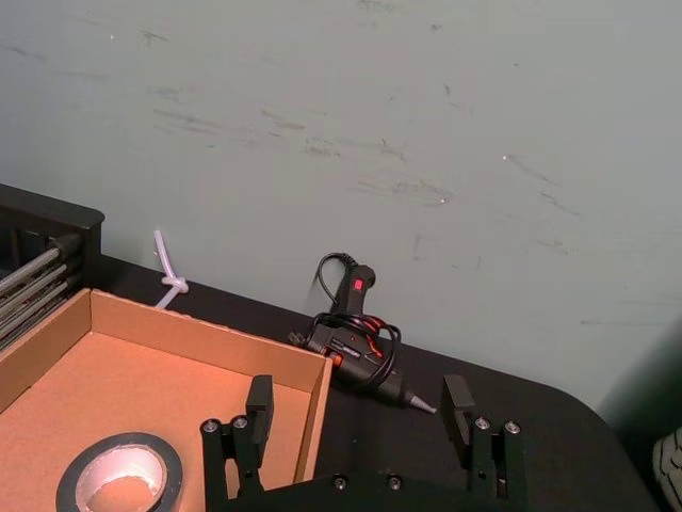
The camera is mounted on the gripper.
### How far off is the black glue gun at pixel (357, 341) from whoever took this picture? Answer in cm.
approx. 35.1 centimetres

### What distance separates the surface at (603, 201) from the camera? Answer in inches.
approx. 14.3 inches

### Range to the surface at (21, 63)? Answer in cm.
approx. 37.1 centimetres

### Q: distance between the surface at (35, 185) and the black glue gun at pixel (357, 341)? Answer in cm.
approx. 36.2 centimetres

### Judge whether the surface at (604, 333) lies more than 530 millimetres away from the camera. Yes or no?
no

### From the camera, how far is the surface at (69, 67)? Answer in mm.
approx. 367 millimetres

